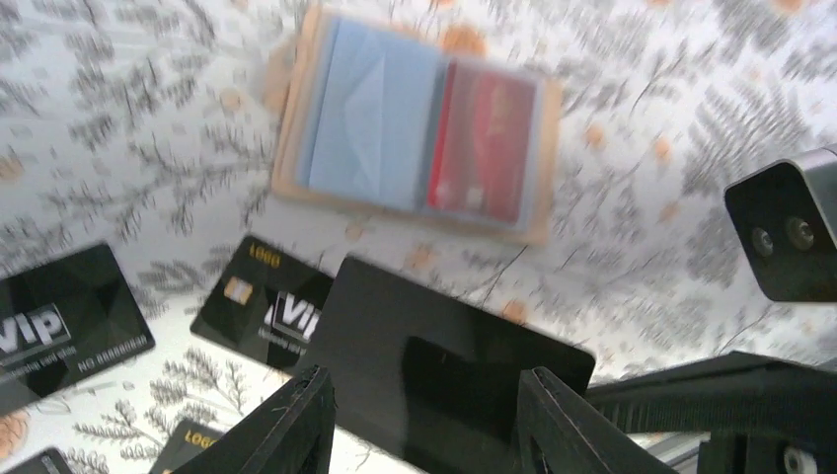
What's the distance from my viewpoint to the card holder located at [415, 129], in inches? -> About 9.2 inches.
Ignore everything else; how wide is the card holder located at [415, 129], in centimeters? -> About 10.1 centimeters.
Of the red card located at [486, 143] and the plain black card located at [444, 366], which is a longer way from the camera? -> The red card.
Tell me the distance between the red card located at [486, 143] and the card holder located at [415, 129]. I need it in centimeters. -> About 4.3 centimeters.
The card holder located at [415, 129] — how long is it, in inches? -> About 6.3 inches.
